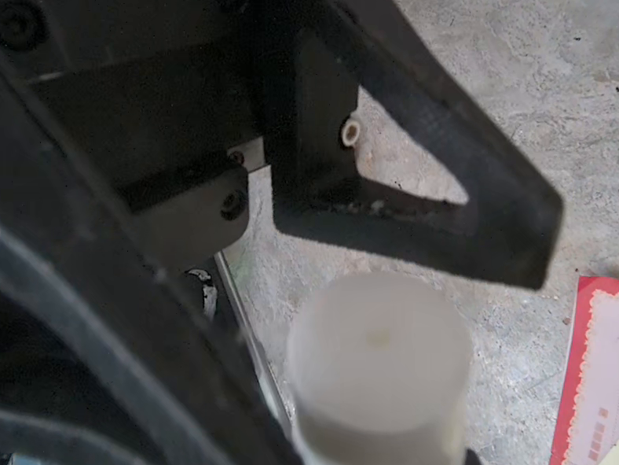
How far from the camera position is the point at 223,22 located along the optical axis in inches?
4.20

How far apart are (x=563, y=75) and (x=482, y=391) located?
17.3 cm

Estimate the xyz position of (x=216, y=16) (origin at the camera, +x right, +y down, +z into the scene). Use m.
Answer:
(-0.018, -0.041, 0.105)

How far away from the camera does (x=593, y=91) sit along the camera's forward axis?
0.265m

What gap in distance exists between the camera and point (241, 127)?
0.414ft

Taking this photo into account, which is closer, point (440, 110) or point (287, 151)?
point (440, 110)

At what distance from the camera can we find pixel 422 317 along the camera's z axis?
0.066 metres

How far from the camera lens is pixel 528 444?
0.274 m

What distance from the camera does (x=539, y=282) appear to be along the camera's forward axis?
0.079m

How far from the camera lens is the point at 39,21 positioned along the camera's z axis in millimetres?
86

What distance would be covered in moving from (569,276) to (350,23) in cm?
22.8

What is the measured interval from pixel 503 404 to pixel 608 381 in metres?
0.061

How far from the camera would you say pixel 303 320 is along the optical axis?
0.069 meters

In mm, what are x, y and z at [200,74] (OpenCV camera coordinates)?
(-23, -31, 113)

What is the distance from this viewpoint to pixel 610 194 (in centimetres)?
25.3

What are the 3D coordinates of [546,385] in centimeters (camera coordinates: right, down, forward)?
(12.4, 7.4, 27.0)

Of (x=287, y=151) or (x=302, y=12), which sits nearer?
(x=302, y=12)

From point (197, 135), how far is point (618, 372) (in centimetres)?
22.5

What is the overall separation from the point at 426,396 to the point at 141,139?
0.077 meters

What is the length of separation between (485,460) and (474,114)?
26.5 centimetres
